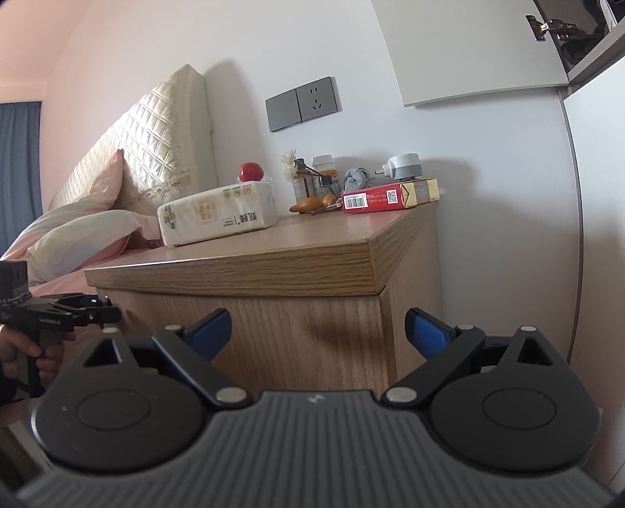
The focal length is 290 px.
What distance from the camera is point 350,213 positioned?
29.0cm

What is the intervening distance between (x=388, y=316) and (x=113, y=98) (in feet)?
4.658

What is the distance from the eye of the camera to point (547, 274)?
453mm

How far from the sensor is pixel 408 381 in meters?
0.061

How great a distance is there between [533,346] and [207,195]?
1.089 ft

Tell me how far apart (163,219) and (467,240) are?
0.527 m

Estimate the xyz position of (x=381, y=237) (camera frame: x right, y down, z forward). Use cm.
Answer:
(3.0, -0.2, 13.6)

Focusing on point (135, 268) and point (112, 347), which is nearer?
point (112, 347)

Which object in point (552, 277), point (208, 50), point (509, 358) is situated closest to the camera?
point (509, 358)

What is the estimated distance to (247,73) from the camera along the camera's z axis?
2.135 feet

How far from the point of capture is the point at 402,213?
0.205 m

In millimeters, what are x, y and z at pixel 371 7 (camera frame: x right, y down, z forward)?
(119, -520, 483)

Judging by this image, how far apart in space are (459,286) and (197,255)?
0.522 meters

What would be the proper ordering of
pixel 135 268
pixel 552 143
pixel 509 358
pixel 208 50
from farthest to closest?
pixel 208 50
pixel 552 143
pixel 135 268
pixel 509 358

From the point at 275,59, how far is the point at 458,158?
485 millimetres

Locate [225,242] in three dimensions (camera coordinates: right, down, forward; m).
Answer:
(-0.080, 0.001, 0.246)

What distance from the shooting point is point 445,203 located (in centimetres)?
52.8

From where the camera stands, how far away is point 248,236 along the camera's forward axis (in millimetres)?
275

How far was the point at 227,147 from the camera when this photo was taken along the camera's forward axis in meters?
0.720

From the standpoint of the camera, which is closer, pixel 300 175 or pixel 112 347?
pixel 112 347

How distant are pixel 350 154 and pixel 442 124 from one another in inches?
7.94

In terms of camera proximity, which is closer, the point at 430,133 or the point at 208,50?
the point at 430,133

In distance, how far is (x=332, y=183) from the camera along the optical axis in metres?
0.544
